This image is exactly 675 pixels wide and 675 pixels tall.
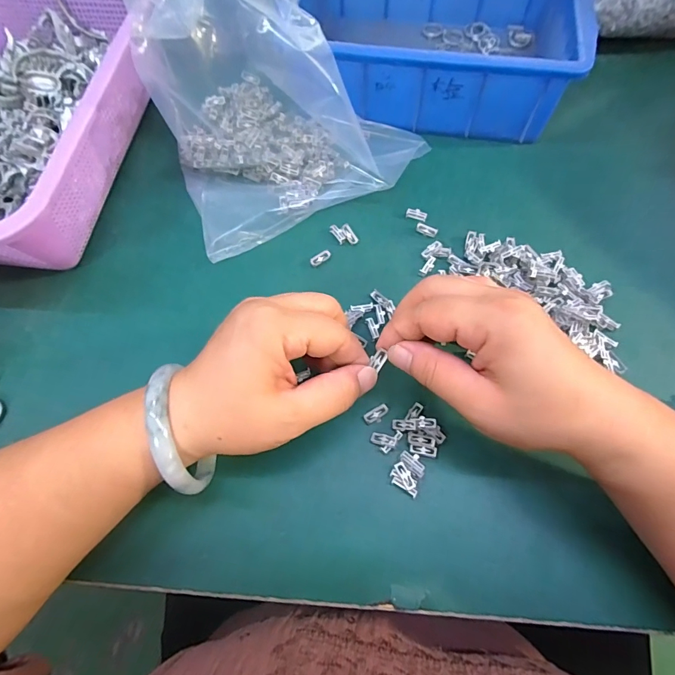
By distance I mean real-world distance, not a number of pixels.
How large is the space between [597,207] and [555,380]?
231 mm

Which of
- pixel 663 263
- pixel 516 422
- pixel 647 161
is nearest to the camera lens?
pixel 516 422

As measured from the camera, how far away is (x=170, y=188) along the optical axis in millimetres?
344

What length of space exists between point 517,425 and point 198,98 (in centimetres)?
36.5

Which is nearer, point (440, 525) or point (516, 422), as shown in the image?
point (516, 422)

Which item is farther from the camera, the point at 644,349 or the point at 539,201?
the point at 539,201

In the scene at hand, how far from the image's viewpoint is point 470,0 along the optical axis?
0.395 metres

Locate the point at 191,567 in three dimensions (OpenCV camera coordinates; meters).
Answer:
(-0.084, 0.132, 0.226)

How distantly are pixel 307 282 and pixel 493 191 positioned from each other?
182 mm

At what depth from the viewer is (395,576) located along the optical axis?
0.223 m

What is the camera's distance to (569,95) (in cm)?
37.7

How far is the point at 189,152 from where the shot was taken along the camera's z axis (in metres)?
0.338

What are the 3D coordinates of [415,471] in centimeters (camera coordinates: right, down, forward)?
(4.7, 8.1, 23.9)

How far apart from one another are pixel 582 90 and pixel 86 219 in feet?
1.507

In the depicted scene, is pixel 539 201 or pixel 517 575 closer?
pixel 517 575

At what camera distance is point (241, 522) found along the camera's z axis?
237 millimetres

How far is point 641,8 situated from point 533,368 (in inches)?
15.89

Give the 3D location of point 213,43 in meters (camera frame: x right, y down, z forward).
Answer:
(-0.103, -0.245, 0.330)

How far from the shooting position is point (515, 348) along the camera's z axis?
17.0 centimetres

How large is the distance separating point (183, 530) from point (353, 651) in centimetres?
11.4

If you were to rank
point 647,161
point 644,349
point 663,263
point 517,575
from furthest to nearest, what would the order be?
1. point 647,161
2. point 663,263
3. point 644,349
4. point 517,575

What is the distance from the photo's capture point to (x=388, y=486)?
0.241m

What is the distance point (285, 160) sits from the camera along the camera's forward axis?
33.1 centimetres
